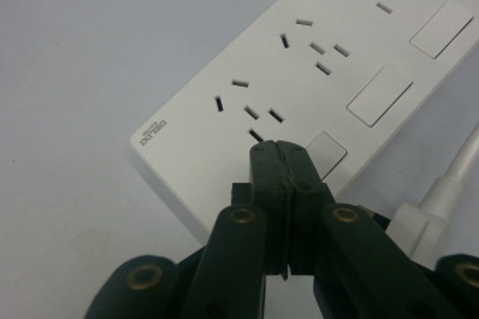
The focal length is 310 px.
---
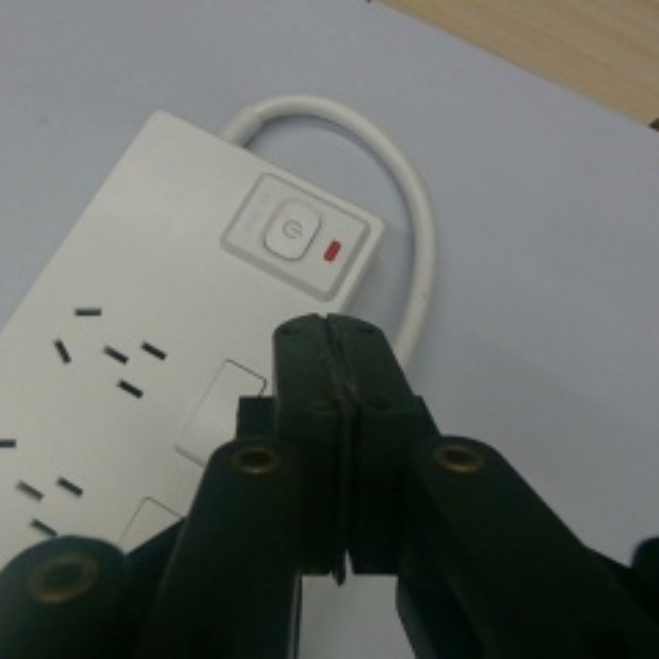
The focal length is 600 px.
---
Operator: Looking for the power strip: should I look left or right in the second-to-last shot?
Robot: Right.
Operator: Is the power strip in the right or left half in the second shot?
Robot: Left.
